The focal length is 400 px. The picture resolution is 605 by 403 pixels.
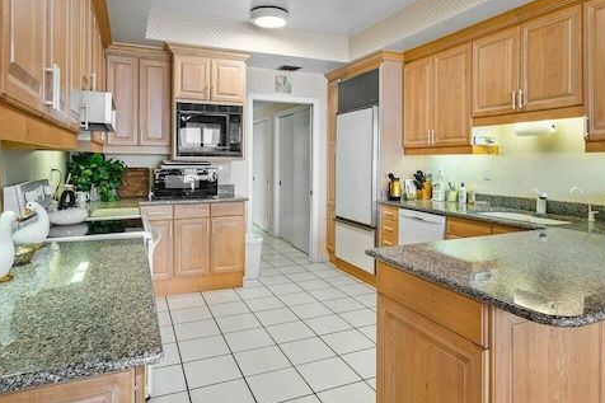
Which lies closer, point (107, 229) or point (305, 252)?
point (107, 229)

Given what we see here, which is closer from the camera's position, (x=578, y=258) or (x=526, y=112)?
(x=578, y=258)

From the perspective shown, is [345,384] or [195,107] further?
[195,107]

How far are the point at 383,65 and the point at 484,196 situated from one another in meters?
1.60

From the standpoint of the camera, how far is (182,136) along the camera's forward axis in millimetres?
3902

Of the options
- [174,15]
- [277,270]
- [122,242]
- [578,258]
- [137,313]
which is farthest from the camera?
[277,270]

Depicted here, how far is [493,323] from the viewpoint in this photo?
122cm

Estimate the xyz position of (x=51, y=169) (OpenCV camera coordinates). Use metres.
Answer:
(-1.97, -0.26, 3.24)

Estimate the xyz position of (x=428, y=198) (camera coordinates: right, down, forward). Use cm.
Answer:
(129, -3, 409)

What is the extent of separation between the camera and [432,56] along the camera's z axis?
366 centimetres

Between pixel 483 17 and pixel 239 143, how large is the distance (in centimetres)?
246

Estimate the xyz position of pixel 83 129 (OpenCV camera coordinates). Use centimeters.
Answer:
(-107, -36, 200)

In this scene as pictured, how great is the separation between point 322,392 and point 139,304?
1.41m

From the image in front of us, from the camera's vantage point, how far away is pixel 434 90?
144 inches

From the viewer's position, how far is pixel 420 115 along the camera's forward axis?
387 cm

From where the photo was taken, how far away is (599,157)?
8.80 ft

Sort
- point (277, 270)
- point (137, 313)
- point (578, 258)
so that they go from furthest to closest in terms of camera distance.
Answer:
point (277, 270) > point (578, 258) > point (137, 313)

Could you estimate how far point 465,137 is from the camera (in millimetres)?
3391

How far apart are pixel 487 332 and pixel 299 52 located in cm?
357

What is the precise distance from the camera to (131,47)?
3850 millimetres

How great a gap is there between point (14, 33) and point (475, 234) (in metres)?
2.87

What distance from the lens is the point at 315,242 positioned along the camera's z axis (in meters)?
5.02

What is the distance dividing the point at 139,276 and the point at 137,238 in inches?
28.5
